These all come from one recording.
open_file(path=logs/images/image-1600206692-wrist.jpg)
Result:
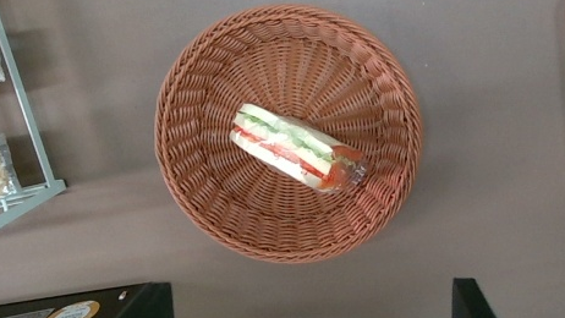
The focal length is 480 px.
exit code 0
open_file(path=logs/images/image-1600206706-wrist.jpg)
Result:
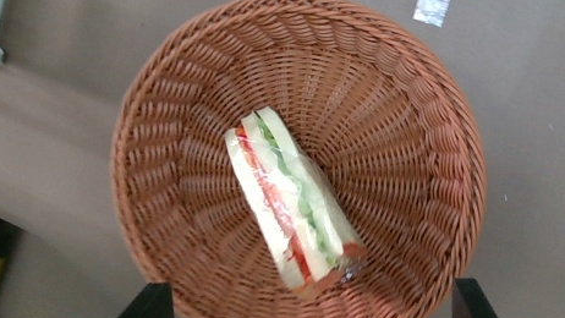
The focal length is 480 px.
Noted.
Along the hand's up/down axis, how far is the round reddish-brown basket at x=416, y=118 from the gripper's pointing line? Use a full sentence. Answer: From the hand camera's perspective, the round reddish-brown basket at x=416, y=118 is offset from the gripper centerline by 0.8 cm up.
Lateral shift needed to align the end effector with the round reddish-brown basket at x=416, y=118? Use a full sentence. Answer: The sideways correction needed to align the end effector with the round reddish-brown basket at x=416, y=118 is 7.4 cm right.
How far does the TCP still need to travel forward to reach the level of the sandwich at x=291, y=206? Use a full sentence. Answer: Measured along the approach axis, the fingertips are short of the sandwich at x=291, y=206 by 16.1 cm.
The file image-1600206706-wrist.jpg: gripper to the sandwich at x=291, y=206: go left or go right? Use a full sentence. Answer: Relative to the end effector, the sandwich at x=291, y=206 falls on the left.
